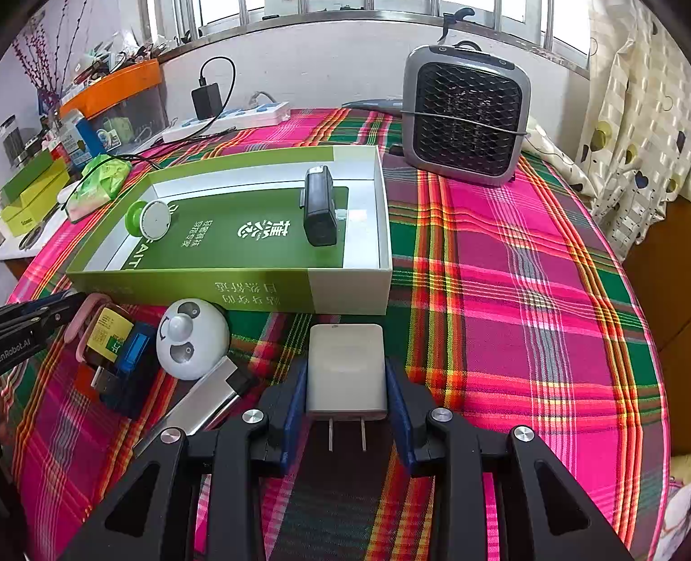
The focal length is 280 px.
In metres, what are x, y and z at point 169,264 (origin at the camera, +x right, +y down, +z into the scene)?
(-0.131, -0.014, 0.177)

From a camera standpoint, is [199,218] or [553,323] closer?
[553,323]

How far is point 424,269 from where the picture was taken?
167 mm

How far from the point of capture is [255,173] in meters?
0.232

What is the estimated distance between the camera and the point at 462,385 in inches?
4.60

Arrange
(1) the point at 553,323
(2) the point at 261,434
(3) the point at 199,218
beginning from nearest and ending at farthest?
(2) the point at 261,434 → (1) the point at 553,323 → (3) the point at 199,218

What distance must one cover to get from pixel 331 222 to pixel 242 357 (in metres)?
0.093

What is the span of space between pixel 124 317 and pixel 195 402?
2.57 inches

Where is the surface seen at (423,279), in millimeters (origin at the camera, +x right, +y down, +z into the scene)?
(47, -1, 162)

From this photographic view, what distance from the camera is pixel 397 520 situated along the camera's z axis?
7.9 cm

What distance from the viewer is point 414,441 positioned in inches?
2.70

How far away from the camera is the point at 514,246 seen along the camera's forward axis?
183 millimetres

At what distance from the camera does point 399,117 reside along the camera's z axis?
400mm

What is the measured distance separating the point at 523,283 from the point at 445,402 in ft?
0.333

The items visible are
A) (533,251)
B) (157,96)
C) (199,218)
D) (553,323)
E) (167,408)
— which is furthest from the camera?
(157,96)

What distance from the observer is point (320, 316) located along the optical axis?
14.6 centimetres

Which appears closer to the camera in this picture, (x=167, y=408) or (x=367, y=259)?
(x=167, y=408)

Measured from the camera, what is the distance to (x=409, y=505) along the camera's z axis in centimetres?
8.3

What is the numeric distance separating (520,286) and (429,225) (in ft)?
0.259

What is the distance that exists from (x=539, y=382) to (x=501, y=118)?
206 millimetres

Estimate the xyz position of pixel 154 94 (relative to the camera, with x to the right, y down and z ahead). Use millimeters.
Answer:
(-480, -483, 459)

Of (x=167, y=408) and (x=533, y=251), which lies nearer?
(x=167, y=408)

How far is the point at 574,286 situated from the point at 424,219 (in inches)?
5.11
